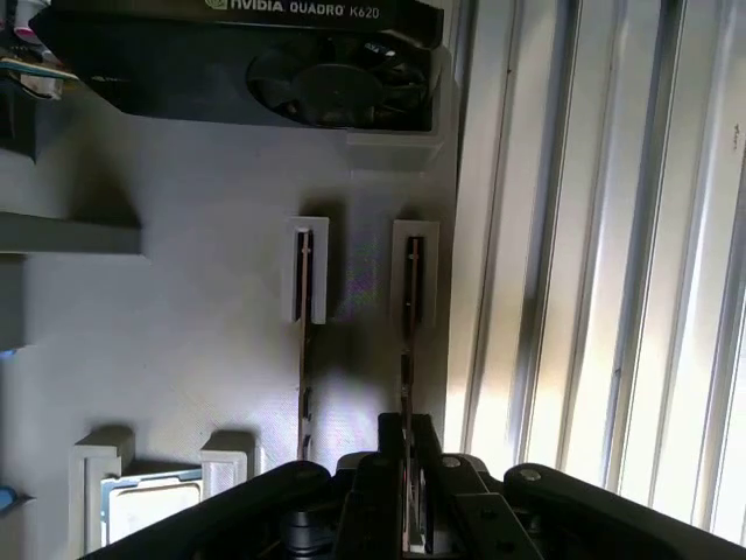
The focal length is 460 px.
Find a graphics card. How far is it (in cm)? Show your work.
Position in the image: (293, 64)
Endpoints: (64, 65), (440, 65)
Size in the image = 440 - 64 = 376 px
Physical size ≈ 9.3 cm
Distance from the camera = focal length · physical size / size in the image = 460 · 9.3 / 376 = 11.4 cm
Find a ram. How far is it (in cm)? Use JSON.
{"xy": [408, 338], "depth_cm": 16.1}
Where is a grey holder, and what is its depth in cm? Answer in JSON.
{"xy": [223, 471], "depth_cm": 16.7}
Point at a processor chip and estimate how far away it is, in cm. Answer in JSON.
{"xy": [146, 508], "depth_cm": 16.9}
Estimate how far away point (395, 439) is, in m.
0.137
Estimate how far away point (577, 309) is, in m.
0.178
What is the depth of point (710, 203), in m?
0.176
